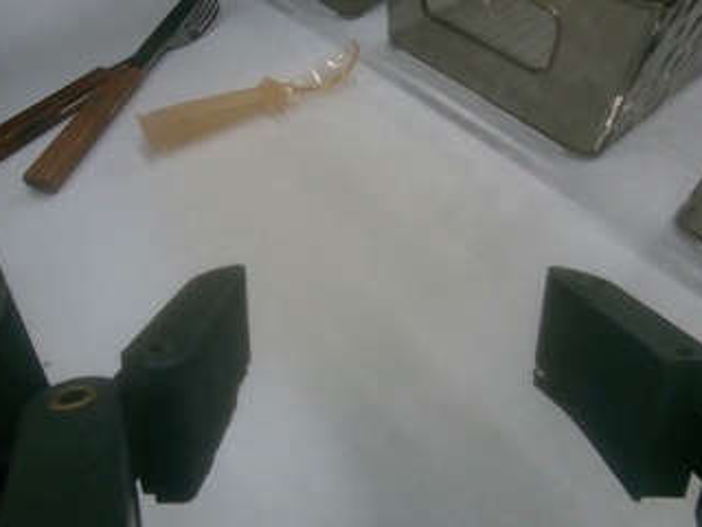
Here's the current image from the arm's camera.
- point <417, 183> camera depth (centimetres): 23.2
- camera-nearest of point <624, 220> and point <156, 161>: point <624, 220>
- viewer distance to point <108, 258> (centimetres): 22.0
- depth reading for the tan handle located at <218, 104> (centimetres): 25.9
- distance from camera to point <641, 128> (centimetres): 24.2
- point <505, 214> distance to camera (centimetres): 21.8
- the tan handle located at <218, 104> to point <91, 258> dist (centimetres): 10.4
